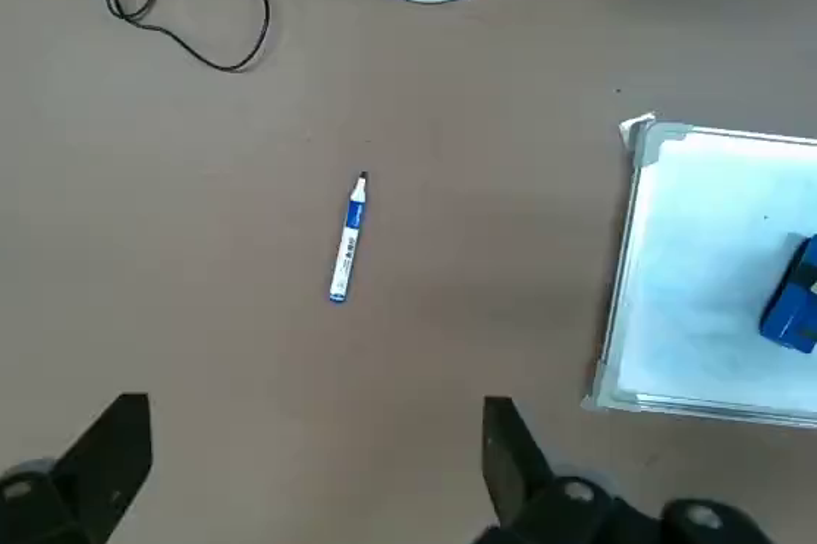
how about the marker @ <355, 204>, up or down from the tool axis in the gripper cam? Up
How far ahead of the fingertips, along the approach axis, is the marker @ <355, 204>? 42.3 centimeters
